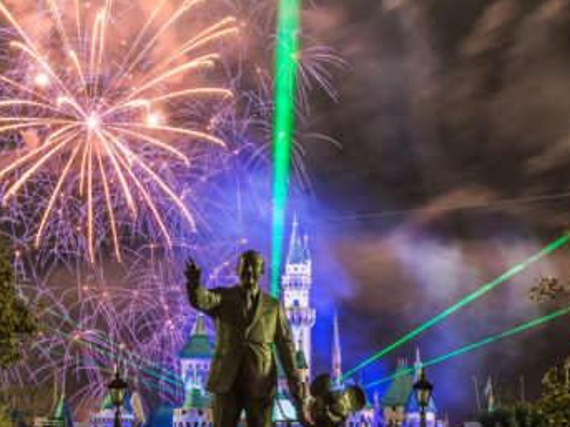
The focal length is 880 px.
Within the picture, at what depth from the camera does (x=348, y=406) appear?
9.38m

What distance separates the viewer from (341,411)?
30.7ft

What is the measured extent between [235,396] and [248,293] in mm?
1027

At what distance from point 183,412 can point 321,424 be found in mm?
64409

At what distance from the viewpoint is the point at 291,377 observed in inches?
341

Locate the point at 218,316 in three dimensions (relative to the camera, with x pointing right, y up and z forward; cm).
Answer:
(-66, -103, 871)

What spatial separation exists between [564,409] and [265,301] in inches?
349

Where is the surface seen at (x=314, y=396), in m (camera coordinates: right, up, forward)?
(0.32, -1.98, 9.43)

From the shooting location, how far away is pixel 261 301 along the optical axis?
881cm

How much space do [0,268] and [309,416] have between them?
38.3ft

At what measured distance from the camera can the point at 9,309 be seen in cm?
1865

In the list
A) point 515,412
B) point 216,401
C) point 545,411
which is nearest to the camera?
point 216,401

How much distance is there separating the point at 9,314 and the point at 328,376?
11.0 metres

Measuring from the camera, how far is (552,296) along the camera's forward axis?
55.1 feet

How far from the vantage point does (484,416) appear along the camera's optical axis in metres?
78.5

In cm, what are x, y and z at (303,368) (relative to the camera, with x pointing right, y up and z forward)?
(138, -1167, 6578)

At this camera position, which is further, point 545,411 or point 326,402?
point 545,411

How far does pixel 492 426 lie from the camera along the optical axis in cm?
7659

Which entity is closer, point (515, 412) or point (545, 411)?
point (545, 411)

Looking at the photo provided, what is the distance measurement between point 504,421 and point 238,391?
7191 centimetres

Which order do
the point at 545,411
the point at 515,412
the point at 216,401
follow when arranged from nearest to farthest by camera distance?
the point at 216,401 < the point at 545,411 < the point at 515,412

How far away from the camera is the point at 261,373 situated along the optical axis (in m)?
8.48
